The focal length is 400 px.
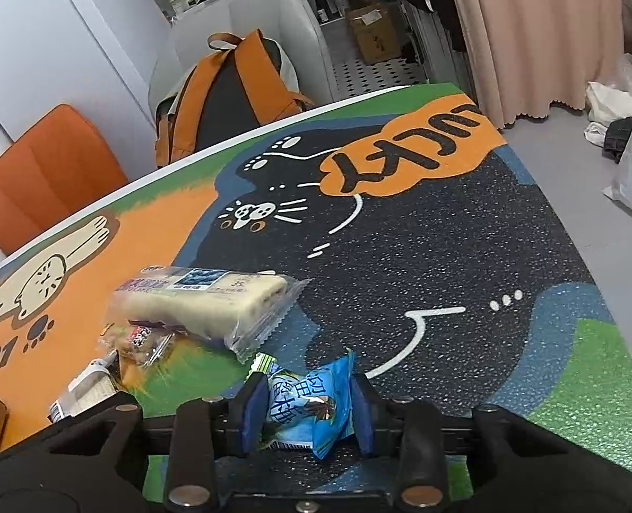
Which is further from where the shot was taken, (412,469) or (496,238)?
(496,238)

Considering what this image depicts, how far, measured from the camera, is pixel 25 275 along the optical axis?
46.5 cm

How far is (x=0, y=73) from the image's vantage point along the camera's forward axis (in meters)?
0.837

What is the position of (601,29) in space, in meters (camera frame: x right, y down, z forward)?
(1.198, -0.984, 1.135)

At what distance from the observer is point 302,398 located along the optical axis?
5.18 inches

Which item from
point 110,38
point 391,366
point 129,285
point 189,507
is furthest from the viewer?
point 110,38

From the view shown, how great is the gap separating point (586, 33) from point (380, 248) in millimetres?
1697

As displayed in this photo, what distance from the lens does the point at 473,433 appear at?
0.084 metres

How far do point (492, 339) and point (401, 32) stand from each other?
278.3 centimetres

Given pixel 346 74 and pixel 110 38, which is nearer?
pixel 110 38

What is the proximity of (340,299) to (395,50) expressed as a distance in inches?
107.17

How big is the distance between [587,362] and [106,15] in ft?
3.974

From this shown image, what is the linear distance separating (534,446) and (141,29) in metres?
1.345

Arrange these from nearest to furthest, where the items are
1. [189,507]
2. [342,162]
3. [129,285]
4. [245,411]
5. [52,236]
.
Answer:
[189,507], [245,411], [129,285], [342,162], [52,236]

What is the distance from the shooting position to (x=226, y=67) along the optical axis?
699mm

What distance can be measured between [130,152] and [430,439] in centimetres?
122.6

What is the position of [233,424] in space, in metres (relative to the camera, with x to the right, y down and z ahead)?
(-0.021, 0.042, 0.092)

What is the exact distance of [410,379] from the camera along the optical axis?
0.550 feet

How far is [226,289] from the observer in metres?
0.213

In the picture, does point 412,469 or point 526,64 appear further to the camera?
point 526,64

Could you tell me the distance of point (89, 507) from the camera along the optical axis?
44 mm

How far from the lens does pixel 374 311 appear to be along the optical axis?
0.203 metres

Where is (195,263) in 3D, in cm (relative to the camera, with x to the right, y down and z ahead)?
(-9.3, 0.4, 29.6)
